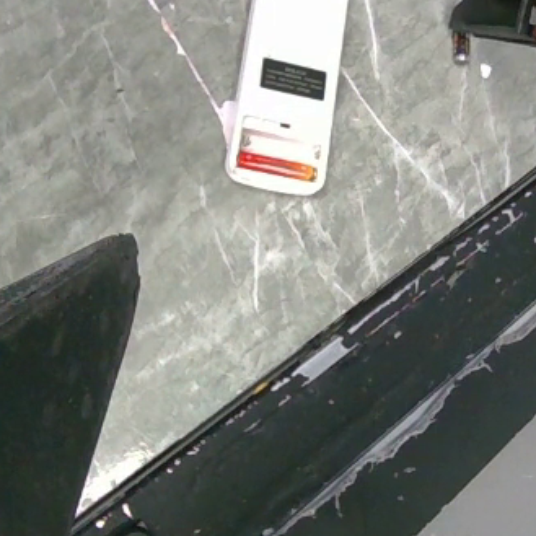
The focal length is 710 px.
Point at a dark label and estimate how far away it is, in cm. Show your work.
Position in the image: (287, 77)
Edge pixels: (262, 71), (325, 86)
Size in pixels = sqrt((325 - 262)^2 + (86 - 71)^2) = 65 px
Physical size ≈ 3.6 cm
Depth = focal length * physical size / size in pixels = 710 * 3.6 / 65 = 39.3 cm
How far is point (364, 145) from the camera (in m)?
0.417
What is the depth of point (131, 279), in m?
0.147
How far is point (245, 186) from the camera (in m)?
0.383
